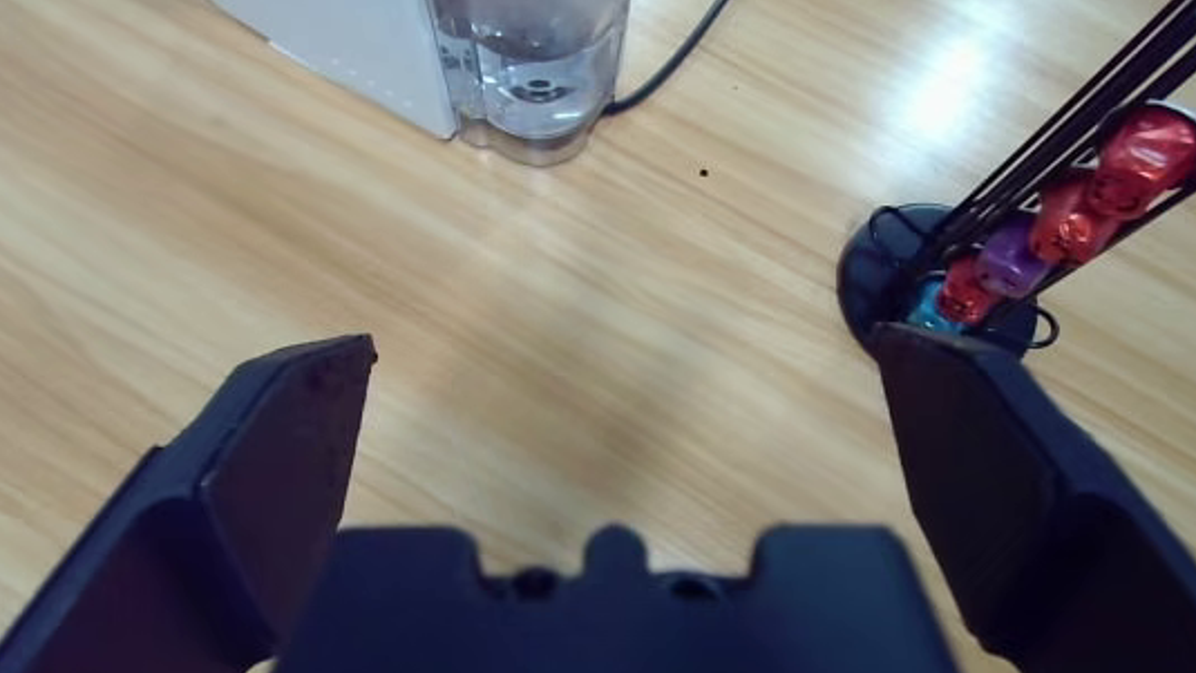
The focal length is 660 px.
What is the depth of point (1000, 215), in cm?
27.8
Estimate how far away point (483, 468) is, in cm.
32.8
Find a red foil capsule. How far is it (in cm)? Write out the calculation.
Location: (1159, 148)
Opposite edges: (1118, 123), (1165, 188)
Span in pixels = sqrt((1165 - 1118)^2 + (188 - 123)^2) = 80 px
True span: about 2.7 cm
Distance from the camera = focal length * true span / span in pixels = 660 * 2.7 / 80 = 22.3 cm
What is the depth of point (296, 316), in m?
0.34
